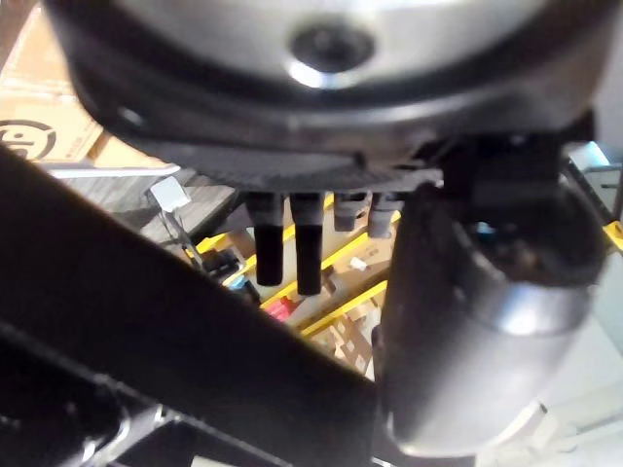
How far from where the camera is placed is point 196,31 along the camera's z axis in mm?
38

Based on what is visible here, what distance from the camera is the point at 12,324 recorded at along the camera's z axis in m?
0.091

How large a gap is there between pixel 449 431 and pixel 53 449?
13.2cm

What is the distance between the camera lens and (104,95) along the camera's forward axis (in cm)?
4.3

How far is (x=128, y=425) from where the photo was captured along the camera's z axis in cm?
11.3

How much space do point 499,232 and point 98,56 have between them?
0.212 ft

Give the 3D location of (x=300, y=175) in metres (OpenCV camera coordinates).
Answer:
(-0.005, -0.015, 0.058)

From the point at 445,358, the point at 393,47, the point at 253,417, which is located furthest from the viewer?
the point at 253,417

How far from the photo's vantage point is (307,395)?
108 mm

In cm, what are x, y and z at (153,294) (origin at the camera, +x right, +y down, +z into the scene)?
(-5.9, 1.6, 10.0)

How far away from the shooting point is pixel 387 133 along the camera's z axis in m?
0.046

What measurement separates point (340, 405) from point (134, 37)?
12.1 cm

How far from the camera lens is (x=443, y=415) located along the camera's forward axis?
69 mm

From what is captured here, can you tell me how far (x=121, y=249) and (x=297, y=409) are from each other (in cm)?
7.9

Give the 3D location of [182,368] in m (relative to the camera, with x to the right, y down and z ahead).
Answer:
(-0.047, 0.040, 0.097)

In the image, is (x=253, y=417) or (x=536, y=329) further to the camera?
(x=253, y=417)

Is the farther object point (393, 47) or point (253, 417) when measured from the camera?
point (253, 417)

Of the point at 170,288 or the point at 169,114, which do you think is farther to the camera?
the point at 170,288

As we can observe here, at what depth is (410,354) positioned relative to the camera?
6.9 cm

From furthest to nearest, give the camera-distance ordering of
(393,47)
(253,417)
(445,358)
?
(253,417) → (445,358) → (393,47)

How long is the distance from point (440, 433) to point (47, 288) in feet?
0.363

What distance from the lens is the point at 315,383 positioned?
0.364 feet

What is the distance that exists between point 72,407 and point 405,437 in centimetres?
11.9
